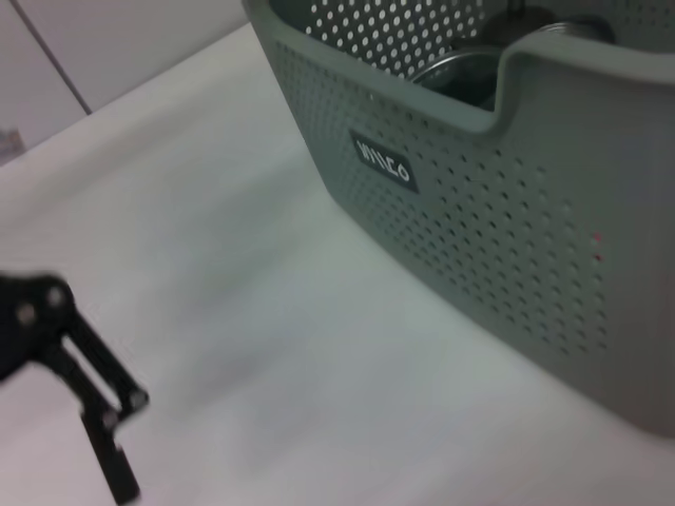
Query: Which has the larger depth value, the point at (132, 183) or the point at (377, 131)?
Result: the point at (132, 183)
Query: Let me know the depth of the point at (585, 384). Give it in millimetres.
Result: ~294 millimetres
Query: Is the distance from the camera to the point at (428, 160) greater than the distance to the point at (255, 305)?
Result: no
